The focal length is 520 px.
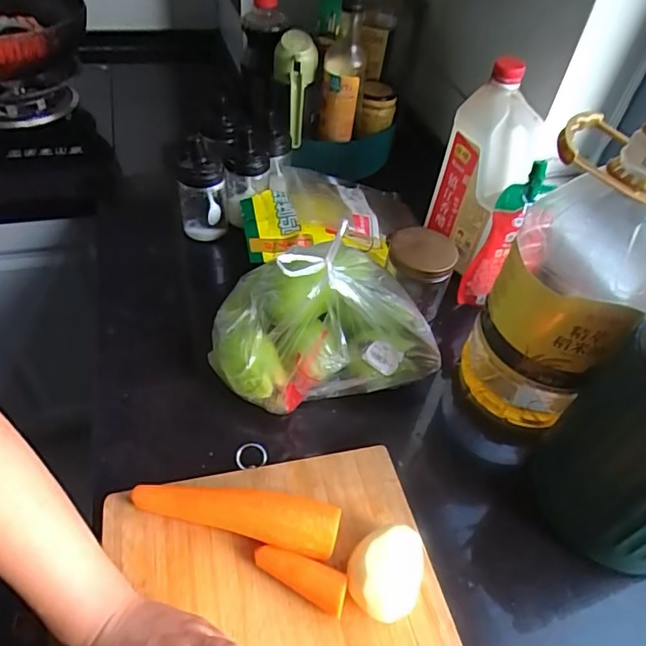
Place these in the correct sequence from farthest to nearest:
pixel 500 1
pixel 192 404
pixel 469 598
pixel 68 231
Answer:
pixel 500 1
pixel 68 231
pixel 192 404
pixel 469 598

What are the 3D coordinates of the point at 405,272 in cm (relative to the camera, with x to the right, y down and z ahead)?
(10.1, -6.1, 63.0)

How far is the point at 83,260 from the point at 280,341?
0.484 m

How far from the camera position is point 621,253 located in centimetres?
42.8

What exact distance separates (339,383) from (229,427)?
0.425 ft

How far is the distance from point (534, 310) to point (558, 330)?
0.031 metres

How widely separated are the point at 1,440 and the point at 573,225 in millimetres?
459

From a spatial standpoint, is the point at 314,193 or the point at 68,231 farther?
the point at 68,231

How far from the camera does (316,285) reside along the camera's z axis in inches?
19.17

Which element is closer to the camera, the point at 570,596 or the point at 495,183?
the point at 570,596

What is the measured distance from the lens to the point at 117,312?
598 mm

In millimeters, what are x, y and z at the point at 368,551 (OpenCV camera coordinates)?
(36, 182, 411)

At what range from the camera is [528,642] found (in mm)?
439

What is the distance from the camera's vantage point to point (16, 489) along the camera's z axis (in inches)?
12.75

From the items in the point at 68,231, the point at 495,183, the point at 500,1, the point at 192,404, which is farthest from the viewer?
the point at 500,1

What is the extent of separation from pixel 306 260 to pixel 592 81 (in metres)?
0.498

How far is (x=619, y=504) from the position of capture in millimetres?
425

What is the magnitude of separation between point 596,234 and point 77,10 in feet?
2.762

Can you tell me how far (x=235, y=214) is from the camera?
0.728 metres

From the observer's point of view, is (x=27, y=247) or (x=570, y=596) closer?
(x=570, y=596)

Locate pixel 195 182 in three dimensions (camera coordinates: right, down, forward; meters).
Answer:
(-0.159, -0.175, 0.643)

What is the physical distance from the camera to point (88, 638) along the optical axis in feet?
1.147

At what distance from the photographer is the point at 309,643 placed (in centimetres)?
39.9
